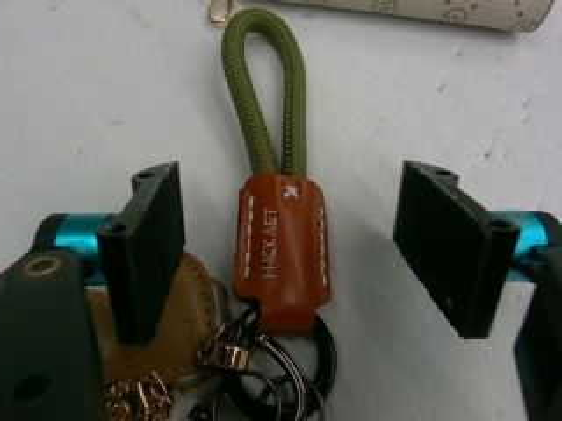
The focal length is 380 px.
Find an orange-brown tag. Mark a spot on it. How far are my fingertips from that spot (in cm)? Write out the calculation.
Where the fingertips would meet: pixel (289, 232), depth ≈ 11.2 cm
Orange-brown tag: pixel (281, 262), depth ≈ 9.1 cm
Ahead = object depth - fingertip depth = 9.1 - 11.2 = -2.1 cm
Right of the fingertips ≈ -0.4 cm
Down from the fingertips ≈ 0.6 cm
Straight-line distance = sqrt(ahead^2 + right^2 + down^2) = sqrt((-2.1)^2 + (-0.4)^2 + 0.6^2) = 2.2 cm
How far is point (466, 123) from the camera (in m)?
0.123
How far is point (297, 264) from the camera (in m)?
0.091
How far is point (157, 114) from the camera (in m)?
0.121
